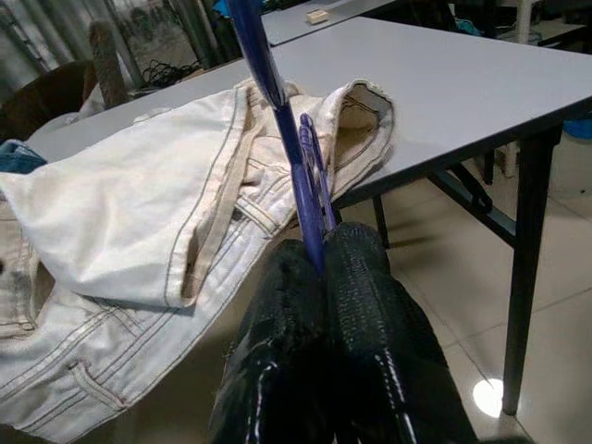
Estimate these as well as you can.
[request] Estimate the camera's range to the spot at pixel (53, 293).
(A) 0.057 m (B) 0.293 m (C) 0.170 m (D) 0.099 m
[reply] (B) 0.293 m
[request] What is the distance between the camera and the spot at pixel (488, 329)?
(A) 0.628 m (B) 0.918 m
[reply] (B) 0.918 m
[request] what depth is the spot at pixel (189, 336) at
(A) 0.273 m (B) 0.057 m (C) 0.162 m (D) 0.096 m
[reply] (A) 0.273 m
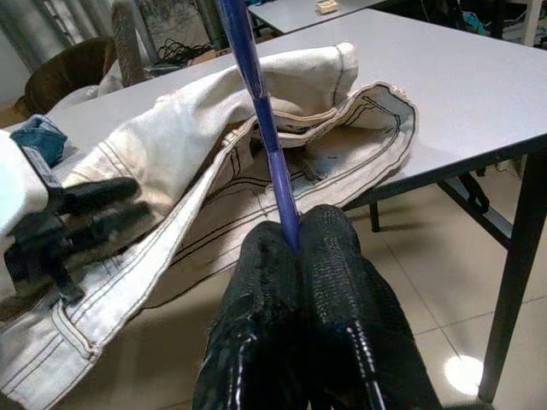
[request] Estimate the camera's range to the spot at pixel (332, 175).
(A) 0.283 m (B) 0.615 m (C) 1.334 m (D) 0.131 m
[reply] (A) 0.283 m
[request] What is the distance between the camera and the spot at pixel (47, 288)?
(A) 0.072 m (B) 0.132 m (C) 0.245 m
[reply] (C) 0.245 m
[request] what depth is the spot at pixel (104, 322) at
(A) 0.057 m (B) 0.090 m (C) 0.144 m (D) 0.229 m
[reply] (D) 0.229 m
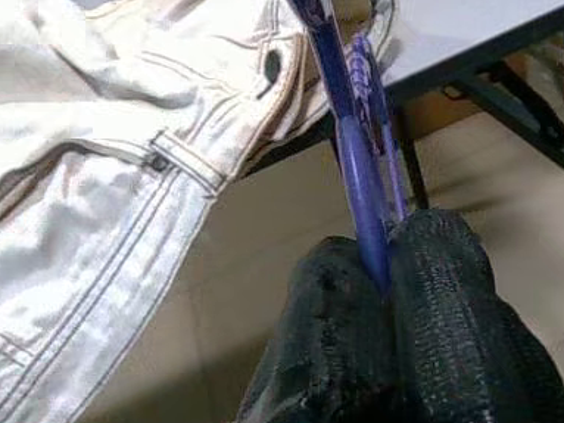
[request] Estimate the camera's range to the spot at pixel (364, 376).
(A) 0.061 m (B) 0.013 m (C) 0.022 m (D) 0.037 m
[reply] (A) 0.061 m
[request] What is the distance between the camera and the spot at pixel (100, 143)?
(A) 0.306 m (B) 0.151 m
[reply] (A) 0.306 m
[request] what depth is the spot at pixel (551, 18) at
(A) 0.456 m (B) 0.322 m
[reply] (B) 0.322 m
